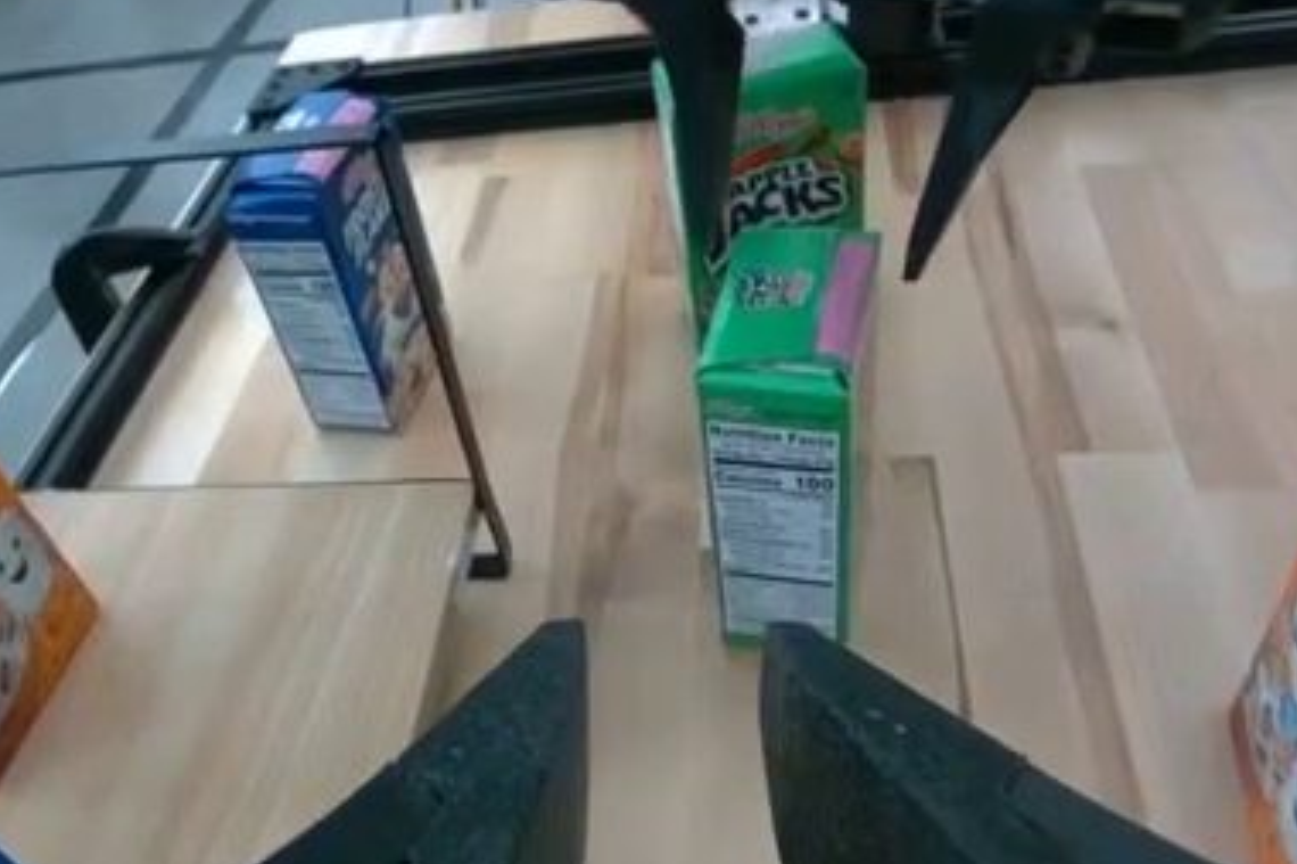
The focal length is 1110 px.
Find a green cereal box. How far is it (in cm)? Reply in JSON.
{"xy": [790, 322], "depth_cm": 29.6}
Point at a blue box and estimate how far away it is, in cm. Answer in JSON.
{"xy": [312, 223], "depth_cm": 40.4}
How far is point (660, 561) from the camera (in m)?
0.41
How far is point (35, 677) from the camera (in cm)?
34.1
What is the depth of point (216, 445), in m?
0.49
